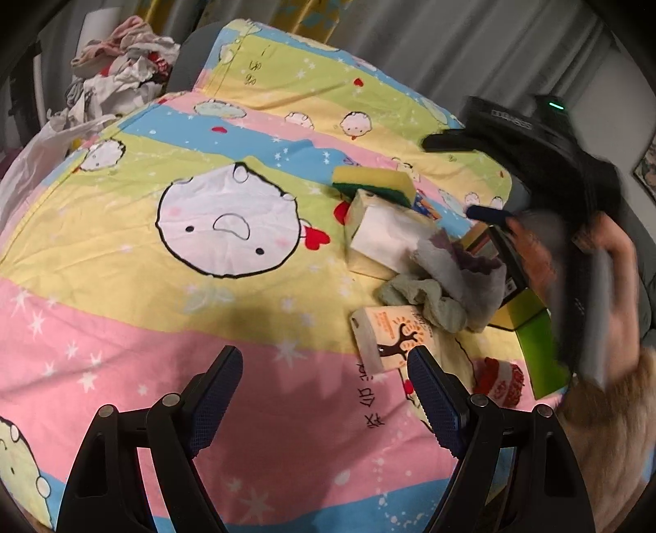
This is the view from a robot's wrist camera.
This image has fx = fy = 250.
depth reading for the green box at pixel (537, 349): 0.285m
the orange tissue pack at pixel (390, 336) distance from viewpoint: 0.180m
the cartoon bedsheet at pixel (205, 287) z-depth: 0.170m
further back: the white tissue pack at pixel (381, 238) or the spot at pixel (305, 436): The white tissue pack at pixel (381, 238)
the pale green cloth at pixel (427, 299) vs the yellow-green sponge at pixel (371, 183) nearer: The pale green cloth
